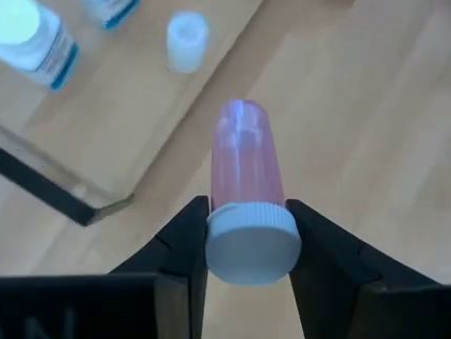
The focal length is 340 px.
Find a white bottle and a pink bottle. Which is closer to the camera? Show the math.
White bottle: pixel (32, 43), depth ≈ 23.7 cm
Pink bottle: pixel (254, 243), depth ≈ 8.4 cm
Compare the depths: 8.4 < 23.7
Closer to the camera: pink bottle
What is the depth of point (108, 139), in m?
0.31
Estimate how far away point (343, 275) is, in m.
0.06
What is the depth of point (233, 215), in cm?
8.4
